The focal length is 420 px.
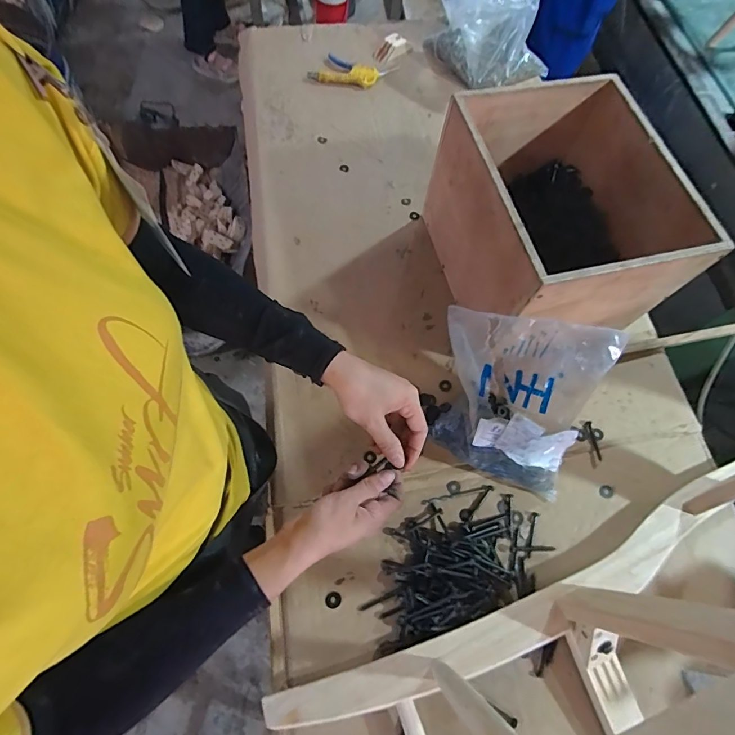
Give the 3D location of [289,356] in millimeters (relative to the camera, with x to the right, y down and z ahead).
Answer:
(-80, -11, 430)

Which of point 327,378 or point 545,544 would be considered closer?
point 327,378

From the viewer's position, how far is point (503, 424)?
1.763 feet

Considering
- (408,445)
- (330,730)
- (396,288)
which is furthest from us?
(396,288)

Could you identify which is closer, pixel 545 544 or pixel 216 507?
pixel 216 507

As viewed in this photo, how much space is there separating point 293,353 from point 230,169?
1.666m

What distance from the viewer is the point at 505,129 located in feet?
2.137

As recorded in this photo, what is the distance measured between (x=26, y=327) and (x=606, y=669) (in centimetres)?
66.2

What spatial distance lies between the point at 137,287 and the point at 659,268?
0.567 meters

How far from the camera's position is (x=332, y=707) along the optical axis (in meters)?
0.470

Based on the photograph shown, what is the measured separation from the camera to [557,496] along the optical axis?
0.609 m

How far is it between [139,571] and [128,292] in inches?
6.49

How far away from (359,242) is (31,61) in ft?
1.952

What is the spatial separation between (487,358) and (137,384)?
1.464 ft

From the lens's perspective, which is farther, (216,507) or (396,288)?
(396,288)

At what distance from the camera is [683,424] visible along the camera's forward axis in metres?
0.666

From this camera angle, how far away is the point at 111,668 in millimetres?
313

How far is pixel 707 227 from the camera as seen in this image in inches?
20.94

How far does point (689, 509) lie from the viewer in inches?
23.01

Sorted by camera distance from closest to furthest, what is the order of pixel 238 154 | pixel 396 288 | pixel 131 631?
pixel 131 631
pixel 396 288
pixel 238 154

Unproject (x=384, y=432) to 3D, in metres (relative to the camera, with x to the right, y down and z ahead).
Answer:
(0.017, 0.067, 0.427)

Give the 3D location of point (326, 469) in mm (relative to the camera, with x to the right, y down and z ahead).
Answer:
(-59, 145, 595)

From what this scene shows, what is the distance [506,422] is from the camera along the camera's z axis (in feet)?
1.760
